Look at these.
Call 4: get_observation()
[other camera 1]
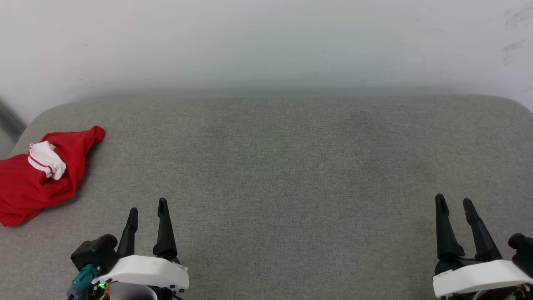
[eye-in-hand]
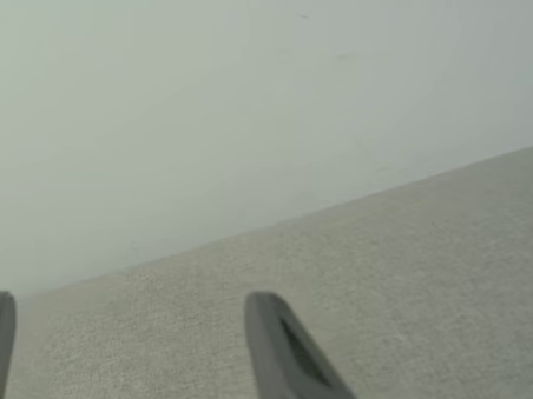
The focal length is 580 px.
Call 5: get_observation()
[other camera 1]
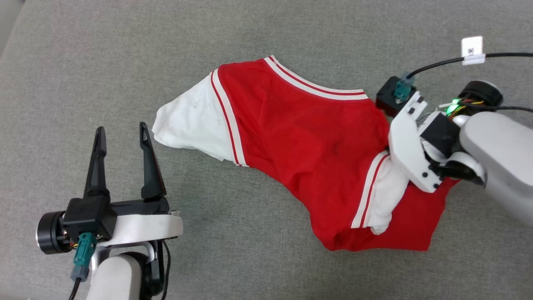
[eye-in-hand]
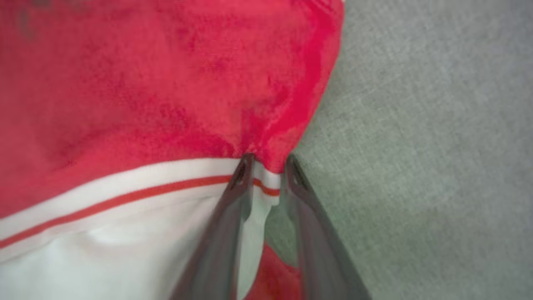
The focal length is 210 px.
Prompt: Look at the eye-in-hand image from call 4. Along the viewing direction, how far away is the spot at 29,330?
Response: 411mm.

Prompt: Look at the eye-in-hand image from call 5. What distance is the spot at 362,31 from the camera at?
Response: 81mm.

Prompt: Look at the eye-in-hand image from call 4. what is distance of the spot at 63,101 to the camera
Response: 591mm.

